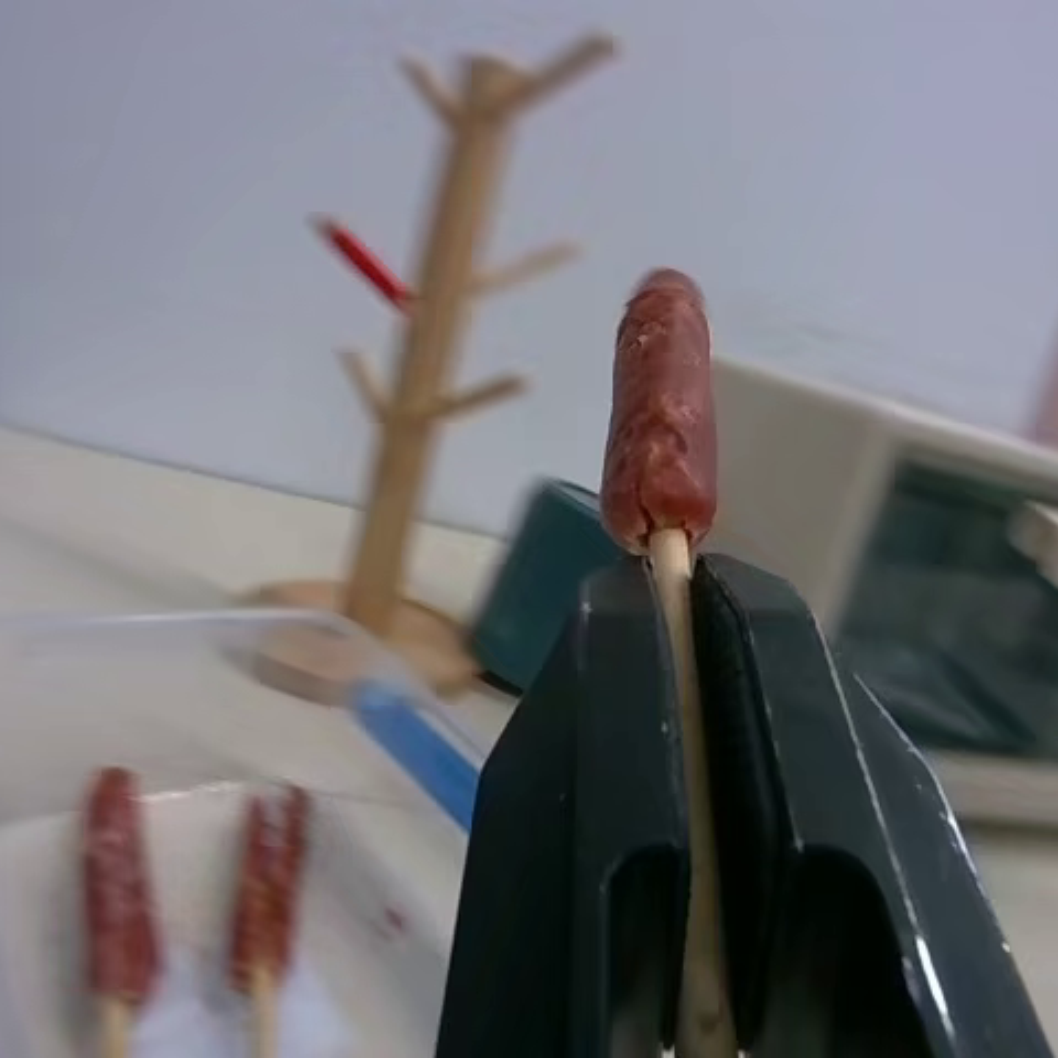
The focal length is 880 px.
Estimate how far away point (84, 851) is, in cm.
25.9
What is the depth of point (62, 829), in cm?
27.0
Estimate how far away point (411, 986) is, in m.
0.25
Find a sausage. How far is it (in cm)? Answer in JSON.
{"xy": [660, 457], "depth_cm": 10.6}
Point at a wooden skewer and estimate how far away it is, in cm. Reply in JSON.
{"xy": [704, 1012], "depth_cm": 6.5}
